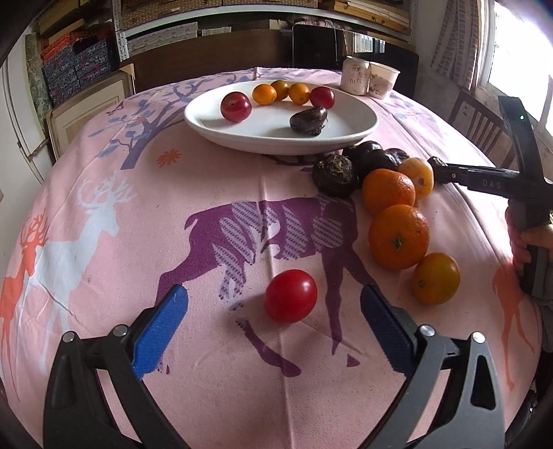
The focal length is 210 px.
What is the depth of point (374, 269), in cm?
13.9
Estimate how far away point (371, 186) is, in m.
0.153
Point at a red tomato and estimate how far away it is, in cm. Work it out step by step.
Location: (290, 296)
Edge pixels: (265, 309), (316, 284)
Size in the image = sqrt((316 - 265)^2 + (309 - 284)^2) = 57 px
Physical size: about 3.0 cm
Distance from the camera = focal length * physical size / size in the image = 210 * 3.0 / 57 = 11.1 cm
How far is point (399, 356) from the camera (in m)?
0.061
